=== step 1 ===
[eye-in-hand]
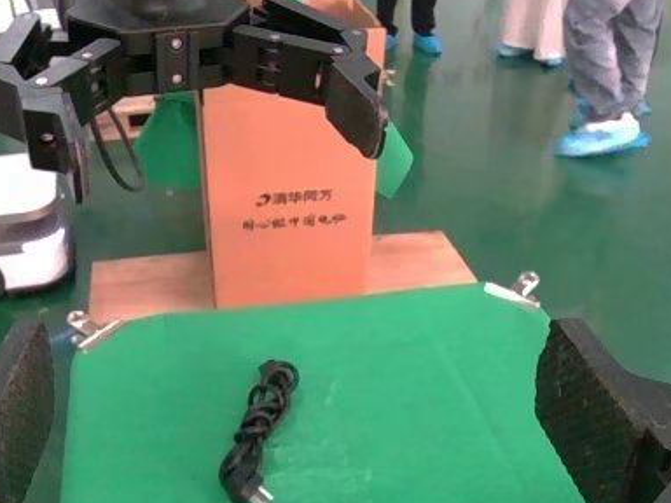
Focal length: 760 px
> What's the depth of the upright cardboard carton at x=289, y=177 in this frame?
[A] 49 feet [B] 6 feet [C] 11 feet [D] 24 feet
[B] 6 feet
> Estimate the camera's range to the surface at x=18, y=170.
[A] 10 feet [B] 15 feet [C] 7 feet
[C] 7 feet
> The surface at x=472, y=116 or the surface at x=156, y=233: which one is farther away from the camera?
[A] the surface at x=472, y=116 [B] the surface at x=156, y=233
[A] the surface at x=472, y=116
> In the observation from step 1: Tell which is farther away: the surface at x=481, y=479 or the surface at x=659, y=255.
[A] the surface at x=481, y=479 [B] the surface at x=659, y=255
[B] the surface at x=659, y=255
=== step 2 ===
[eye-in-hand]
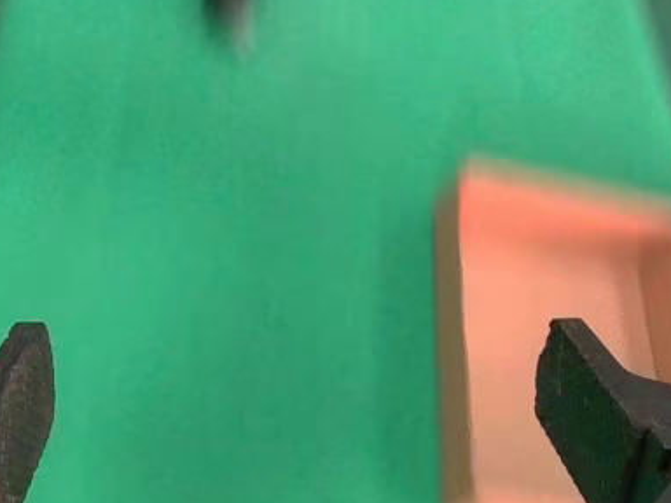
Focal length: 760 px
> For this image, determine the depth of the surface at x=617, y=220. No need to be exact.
2 feet
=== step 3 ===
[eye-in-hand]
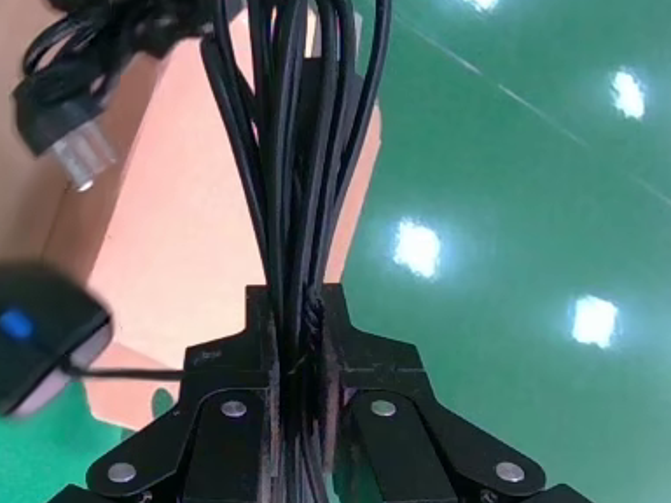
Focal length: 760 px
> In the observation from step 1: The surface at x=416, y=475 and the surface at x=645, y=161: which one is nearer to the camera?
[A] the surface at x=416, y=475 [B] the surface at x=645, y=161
[A] the surface at x=416, y=475
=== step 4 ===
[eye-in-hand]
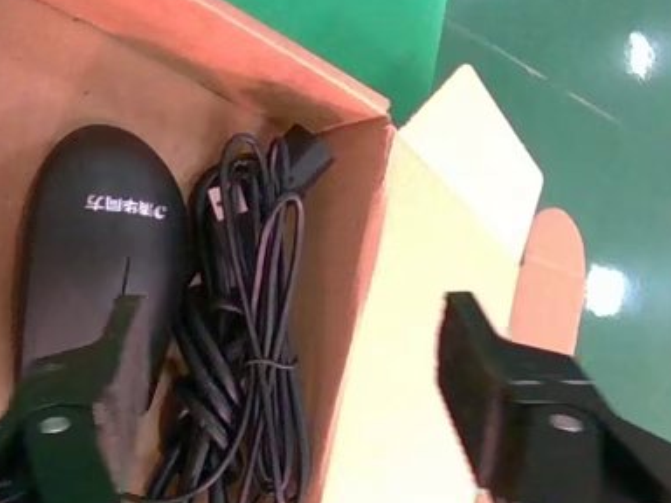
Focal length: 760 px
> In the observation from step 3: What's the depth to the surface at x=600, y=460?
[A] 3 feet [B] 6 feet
[A] 3 feet
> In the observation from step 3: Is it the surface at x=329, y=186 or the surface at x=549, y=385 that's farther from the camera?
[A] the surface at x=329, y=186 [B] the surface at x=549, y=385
[B] the surface at x=549, y=385
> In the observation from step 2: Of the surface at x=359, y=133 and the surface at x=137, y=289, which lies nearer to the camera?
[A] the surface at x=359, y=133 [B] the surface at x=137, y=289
[B] the surface at x=137, y=289
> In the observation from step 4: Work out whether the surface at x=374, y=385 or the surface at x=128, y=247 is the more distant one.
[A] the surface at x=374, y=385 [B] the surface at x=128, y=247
[A] the surface at x=374, y=385
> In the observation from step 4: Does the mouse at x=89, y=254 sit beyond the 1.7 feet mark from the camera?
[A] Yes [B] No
[B] No
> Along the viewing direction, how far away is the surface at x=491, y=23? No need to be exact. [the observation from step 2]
2 feet
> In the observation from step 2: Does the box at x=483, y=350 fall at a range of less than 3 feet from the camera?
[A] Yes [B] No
[A] Yes
